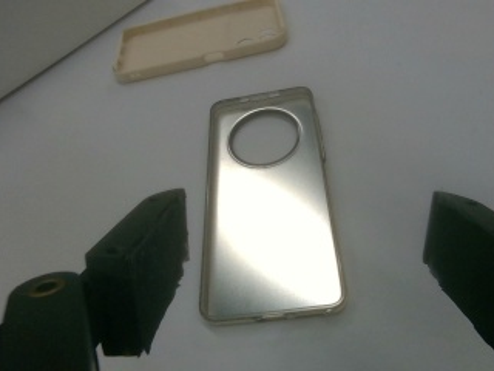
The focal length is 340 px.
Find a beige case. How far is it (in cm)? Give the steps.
Pixel: (232, 31)
Edge pixels: (117, 57), (283, 19)
Apparent span = sqrt((283 - 117)^2 + (57 - 19)^2) = 170 px
Real span: about 16.7 cm
Depth = focal length * real span / apparent span = 340 * 16.7 / 170 = 33.4 cm
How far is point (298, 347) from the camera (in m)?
0.164
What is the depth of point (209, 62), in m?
0.305
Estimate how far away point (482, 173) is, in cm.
19.7
